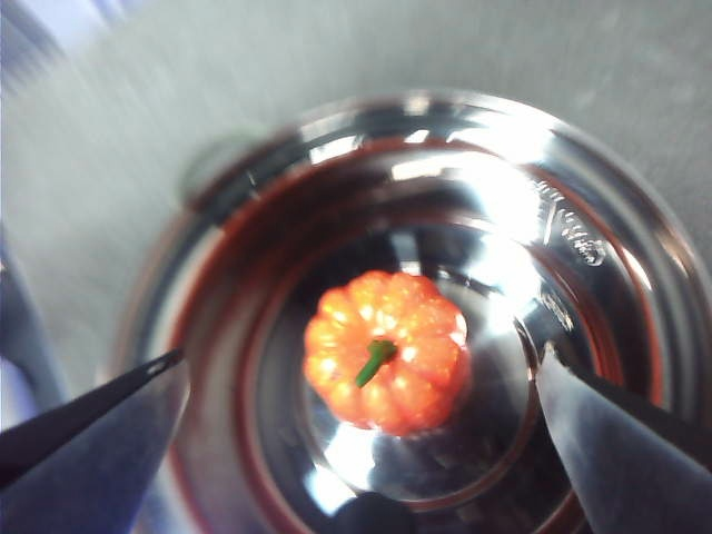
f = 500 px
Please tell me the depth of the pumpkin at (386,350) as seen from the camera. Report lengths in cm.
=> approx. 21.5 cm
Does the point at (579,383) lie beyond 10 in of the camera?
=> nope
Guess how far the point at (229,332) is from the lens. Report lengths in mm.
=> approx. 255 mm
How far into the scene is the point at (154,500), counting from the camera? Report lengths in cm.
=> approx. 20.5 cm
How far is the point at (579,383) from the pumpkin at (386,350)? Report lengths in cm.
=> approx. 11.1 cm
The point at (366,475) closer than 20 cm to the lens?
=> nope
